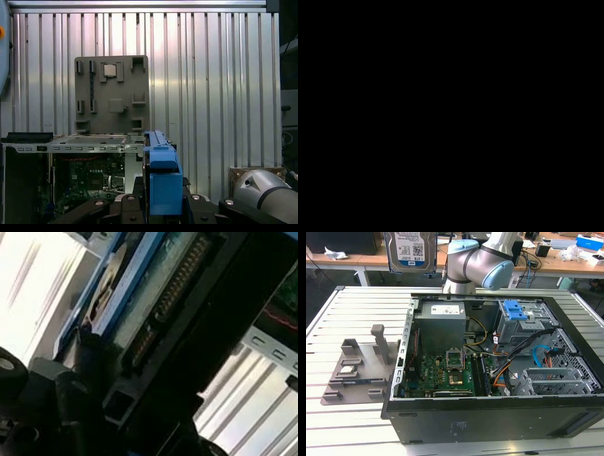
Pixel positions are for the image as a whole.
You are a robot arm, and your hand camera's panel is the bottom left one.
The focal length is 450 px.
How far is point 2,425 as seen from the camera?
104mm

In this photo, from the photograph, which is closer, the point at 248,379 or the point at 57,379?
the point at 57,379

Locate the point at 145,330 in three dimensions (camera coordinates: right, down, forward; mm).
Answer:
(-1, -4, 129)

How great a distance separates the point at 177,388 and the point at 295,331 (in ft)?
0.929

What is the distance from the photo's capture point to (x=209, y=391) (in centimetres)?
59.2

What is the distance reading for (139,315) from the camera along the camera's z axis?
0.138 meters

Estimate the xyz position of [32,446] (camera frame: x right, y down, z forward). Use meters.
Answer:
(-0.029, 0.025, 0.109)

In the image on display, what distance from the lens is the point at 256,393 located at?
59.9 cm

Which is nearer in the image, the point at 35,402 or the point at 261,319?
the point at 35,402

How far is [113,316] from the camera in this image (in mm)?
163

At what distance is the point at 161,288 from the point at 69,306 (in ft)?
1.355

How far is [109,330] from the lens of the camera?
6.46 inches

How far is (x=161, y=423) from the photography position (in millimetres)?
131

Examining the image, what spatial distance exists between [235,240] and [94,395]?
0.051 metres

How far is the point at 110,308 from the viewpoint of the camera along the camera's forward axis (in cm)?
17.1

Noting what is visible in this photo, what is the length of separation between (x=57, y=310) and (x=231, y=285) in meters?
0.432

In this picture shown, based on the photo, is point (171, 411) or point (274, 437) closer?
point (171, 411)
